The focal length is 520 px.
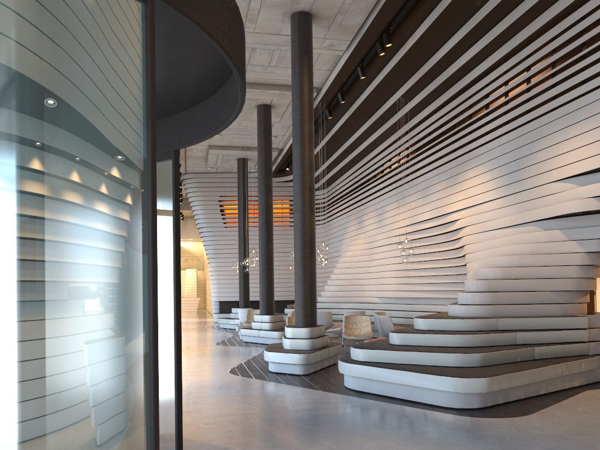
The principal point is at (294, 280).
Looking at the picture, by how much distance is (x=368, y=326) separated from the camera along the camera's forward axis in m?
10.8

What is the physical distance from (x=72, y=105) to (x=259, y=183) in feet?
37.8

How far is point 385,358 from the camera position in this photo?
6596 mm

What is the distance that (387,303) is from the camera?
46.3 ft

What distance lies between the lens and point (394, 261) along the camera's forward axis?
13.8 m

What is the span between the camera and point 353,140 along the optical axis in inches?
586

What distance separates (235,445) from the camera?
445cm

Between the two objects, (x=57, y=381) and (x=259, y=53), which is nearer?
(x=57, y=381)

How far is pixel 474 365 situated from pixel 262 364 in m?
4.22

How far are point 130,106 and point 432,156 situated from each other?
34.5 ft

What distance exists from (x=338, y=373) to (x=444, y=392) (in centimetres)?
266

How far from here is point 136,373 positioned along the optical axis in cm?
181

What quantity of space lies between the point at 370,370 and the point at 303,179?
365 cm

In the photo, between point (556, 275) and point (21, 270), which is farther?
point (556, 275)

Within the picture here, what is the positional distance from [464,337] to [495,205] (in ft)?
11.5

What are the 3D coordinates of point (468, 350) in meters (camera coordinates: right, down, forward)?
(2.16, 0.86, 6.39)

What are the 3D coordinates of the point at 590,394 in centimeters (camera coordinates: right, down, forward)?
(361, 139, 630)

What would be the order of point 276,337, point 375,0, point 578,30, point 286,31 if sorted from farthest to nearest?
point 276,337, point 286,31, point 375,0, point 578,30

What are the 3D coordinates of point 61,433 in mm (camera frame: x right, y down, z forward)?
(-723, 475, 1609)

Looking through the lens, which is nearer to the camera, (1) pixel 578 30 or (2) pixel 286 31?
(1) pixel 578 30

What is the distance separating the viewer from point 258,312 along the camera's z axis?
49.9 ft

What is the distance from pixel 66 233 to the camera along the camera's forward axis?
163 cm

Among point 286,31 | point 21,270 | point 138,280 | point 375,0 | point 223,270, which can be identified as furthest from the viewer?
point 223,270
